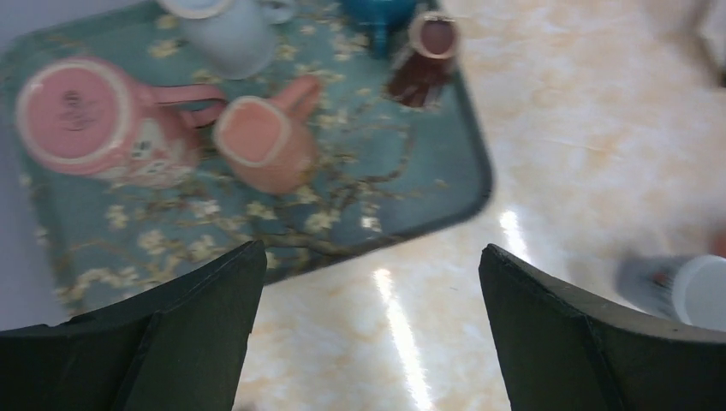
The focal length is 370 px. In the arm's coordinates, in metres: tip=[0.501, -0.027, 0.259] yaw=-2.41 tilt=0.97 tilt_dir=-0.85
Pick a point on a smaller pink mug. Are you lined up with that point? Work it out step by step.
Smaller pink mug: at (261, 141)
Going straight down, the gripper lands at: (365, 246)
Error right in the image ≈ -0.078 m
Error up in the image ≈ 0.079 m
Image right, in the arm's axes = (cos(yaw), sin(yaw)) = (cos(-2.41), sin(-2.41)) = (-0.744, -0.668)
Image up, in the arm's axes = (-sin(yaw), cos(yaw)) = (0.668, -0.744)
Move = error right * image right + error up * image up = -0.078 * (-0.744, -0.668) + 0.079 * (0.668, -0.744) = (0.111, -0.007) m
New position = tip + move = (0.501, -0.027) + (0.111, -0.007) = (0.612, -0.034) m
Length of the move = sqrt(0.111^2 + (-0.007)^2) = 0.111 m
Lined up (within 0.02 m)? 0.111 >= 0.02, so no
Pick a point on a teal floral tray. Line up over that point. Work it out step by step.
Teal floral tray: at (377, 193)
Going straight down, the gripper lands at: (365, 246)
Error right in the image ≈ 0.013 m
Error up in the image ≈ 0.054 m
Image right, in the arm's axes = (cos(yaw), sin(yaw)) = (cos(-2.41), sin(-2.41)) = (-0.744, -0.668)
Image up, in the arm's axes = (-sin(yaw), cos(yaw)) = (0.668, -0.744)
Move = error right * image right + error up * image up = 0.013 * (-0.744, -0.668) + 0.054 * (0.668, -0.744) = (0.026, -0.049) m
New position = tip + move = (0.501, -0.027) + (0.026, -0.049) = (0.527, -0.076) m
Length of the move = sqrt(0.026^2 + (-0.049)^2) = 0.055 m
Already lined up (within 0.02 m)? 0.055 >= 0.02, so no
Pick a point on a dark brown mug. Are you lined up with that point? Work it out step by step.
Dark brown mug: at (424, 55)
Going straight down, the gripper lands at: (365, 246)
Error right in the image ≈ 0.048 m
Error up in the image ≈ 0.157 m
Image right, in the arm's axes = (cos(yaw), sin(yaw)) = (cos(-2.41), sin(-2.41)) = (-0.744, -0.668)
Image up, in the arm's axes = (-sin(yaw), cos(yaw)) = (0.668, -0.744)
Move = error right * image right + error up * image up = 0.048 * (-0.744, -0.668) + 0.157 * (0.668, -0.744) = (0.069, -0.149) m
New position = tip + move = (0.501, -0.027) + (0.069, -0.149) = (0.570, -0.176) m
Length of the move = sqrt(0.069^2 + (-0.149)^2) = 0.164 m
Lined up (within 0.02 m)? 0.164 >= 0.02, so no
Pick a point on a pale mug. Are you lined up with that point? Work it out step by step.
Pale mug: at (223, 30)
Going straight down, the gripper lands at: (365, 246)
Error right in the image ≈ -0.121 m
Error up in the image ≈ 0.183 m
Image right, in the arm's axes = (cos(yaw), sin(yaw)) = (cos(-2.41), sin(-2.41)) = (-0.744, -0.668)
Image up, in the arm's axes = (-sin(yaw), cos(yaw)) = (0.668, -0.744)
Move = error right * image right + error up * image up = -0.121 * (-0.744, -0.668) + 0.183 * (0.668, -0.744) = (0.212, -0.055) m
New position = tip + move = (0.501, -0.027) + (0.212, -0.055) = (0.713, -0.082) m
Length of the move = sqrt(0.212^2 + (-0.055)^2) = 0.219 m
Lined up (within 0.02 m)? 0.219 >= 0.02, so no
